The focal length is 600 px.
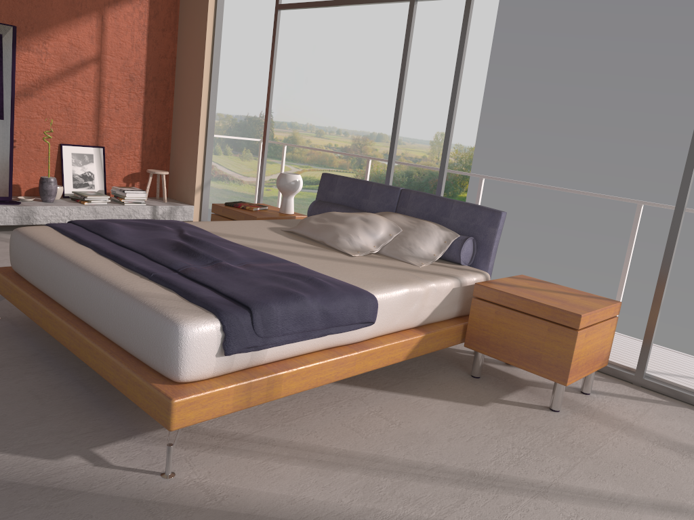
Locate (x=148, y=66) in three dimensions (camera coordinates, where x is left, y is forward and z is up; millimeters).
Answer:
(2198, 6664, 2153)

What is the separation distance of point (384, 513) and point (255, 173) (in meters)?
22.1

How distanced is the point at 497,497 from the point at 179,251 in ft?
6.16

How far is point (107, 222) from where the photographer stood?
3489mm

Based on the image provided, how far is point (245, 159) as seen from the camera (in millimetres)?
23300

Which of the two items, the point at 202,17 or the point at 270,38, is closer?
the point at 202,17

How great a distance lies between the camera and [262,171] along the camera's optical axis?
6.16 meters

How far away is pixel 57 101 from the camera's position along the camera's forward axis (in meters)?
6.08

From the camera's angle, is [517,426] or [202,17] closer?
[517,426]

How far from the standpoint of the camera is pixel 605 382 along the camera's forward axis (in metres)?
3.72

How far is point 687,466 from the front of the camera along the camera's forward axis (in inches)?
109

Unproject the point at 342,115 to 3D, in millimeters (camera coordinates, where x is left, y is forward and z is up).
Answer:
(171, 23348, 5621)

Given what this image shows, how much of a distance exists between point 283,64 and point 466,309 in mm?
20792

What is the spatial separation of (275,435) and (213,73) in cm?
501

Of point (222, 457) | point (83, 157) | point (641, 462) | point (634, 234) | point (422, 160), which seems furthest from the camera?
point (422, 160)

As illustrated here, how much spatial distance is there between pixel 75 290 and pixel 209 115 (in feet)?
14.2

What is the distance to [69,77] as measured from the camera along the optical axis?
6099 mm

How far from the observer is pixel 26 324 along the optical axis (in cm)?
347

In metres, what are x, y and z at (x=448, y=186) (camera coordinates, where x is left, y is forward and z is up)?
(-4.12, 24.46, 2.99)

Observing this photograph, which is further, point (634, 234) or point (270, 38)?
point (270, 38)

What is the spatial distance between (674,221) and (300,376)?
2.42m

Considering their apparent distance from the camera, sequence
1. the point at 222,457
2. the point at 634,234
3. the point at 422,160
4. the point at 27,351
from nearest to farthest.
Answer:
the point at 222,457 → the point at 27,351 → the point at 634,234 → the point at 422,160

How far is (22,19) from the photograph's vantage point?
18.6 feet
